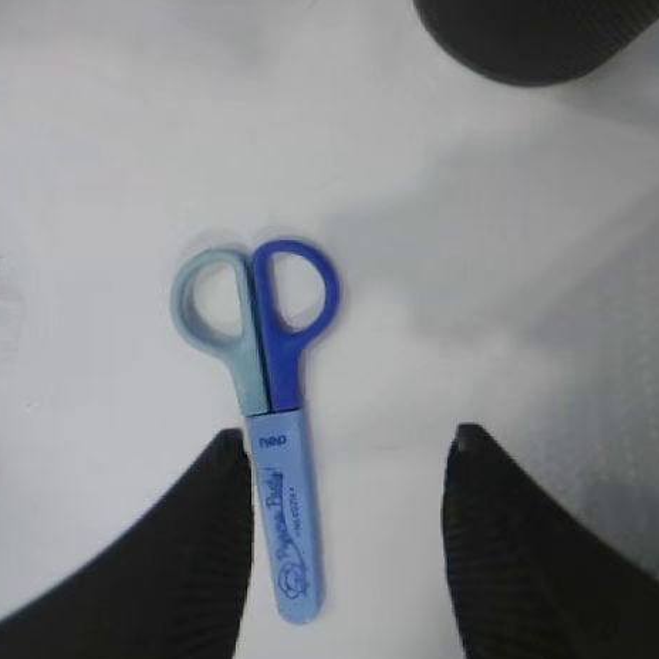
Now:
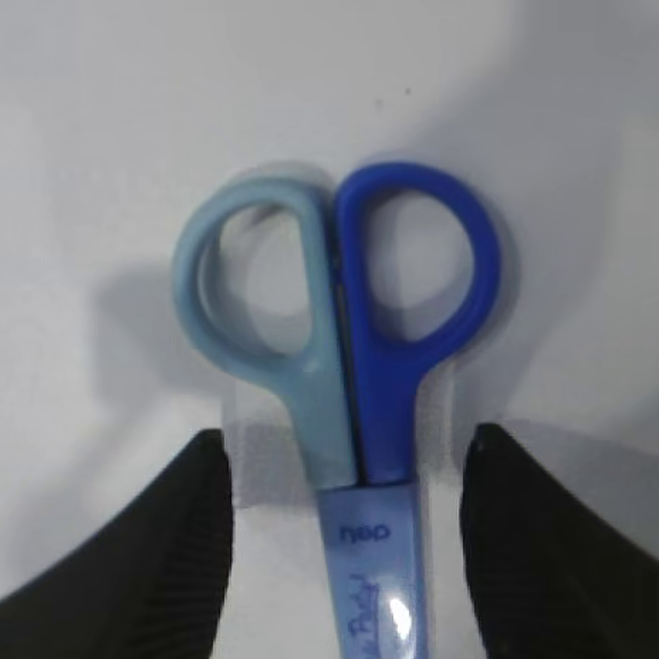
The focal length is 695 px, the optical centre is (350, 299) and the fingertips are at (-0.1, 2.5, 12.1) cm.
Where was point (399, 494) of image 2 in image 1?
[292, 417]
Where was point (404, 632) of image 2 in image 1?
[298, 504]
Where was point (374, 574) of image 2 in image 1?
[279, 467]
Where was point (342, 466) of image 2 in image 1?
[260, 402]
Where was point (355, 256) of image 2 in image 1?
[264, 289]
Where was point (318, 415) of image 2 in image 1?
[247, 373]
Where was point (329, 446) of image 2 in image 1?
[253, 391]
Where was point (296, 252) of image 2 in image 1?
[233, 287]
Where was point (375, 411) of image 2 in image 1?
[276, 369]
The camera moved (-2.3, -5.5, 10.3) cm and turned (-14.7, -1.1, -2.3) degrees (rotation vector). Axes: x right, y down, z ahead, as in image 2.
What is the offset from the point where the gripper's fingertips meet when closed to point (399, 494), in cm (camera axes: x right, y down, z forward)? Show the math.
Match in image 1: (292, 417)
Lens distortion: small
Corrected for the turn = (292, 417) rotated by (14.7, 1.1, 2.3) degrees = (305, 235)
Disparity in y = 235 − 494 = -259 px
Pixels from centre = 235 − 299 = -64 px
Depth = (focal length × move down − pixels from centre × move ahead) / disparity = (695 × (-5.5) − (-64) × 10.3) / (-259) = (-3822.5 − (-659.2)) / (-259) = -3163.3 / (-259) = 12.2 cm
Right of the camera = (x − centre x) × depth / focal length = (399 − 350) × 12.2 / 695 = 0.9 cm
Down from the camera = (y − centre y) × depth / focal length = (494 − 299) × 12.2 / 695 = 3.4 cm
Offset = (right, down, depth) − fingertips = (0.9, 3.4, 12.2) − (-0.1, 2.5, 12.1) = (1.0, 0.9, 0.1) cm
Is that point where the fingertips would close? yes
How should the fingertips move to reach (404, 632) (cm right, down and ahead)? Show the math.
Match in image 1: (298, 504)
Lens distortion: small
Corrected for the turn = (298, 504) rotated by (14.7, 1.1, 2.3) degrees = (309, 318)
Disparity in y = 318 − 632 = -314 px
Pixels from centre = 318 − 299 = 19 px
Depth = (focal length × move down − pixels from centre × move ahead) / disparity = (695 × (-5.5) − 19 × 10.3) / (-314) = (-3822.5 − 195.7) / (-314) = -4018.2 / (-314) = 12.8 cm
Right of the camera = (x − centre x) × depth / focal length = (404 − 350) × 12.8 / 695 = 1.0 cm
Down from the camera = (y − centre y) × depth / focal length = (632 − 299) × 12.8 / 695 = 6.1 cm
Offset = (right, down, depth) − fingertips = (1.0, 6.1, 12.8) − (-0.1, 2.5, 12.1) = (1.1, 3.6, 0.7) cm
Is that point where the fingertips would close? no
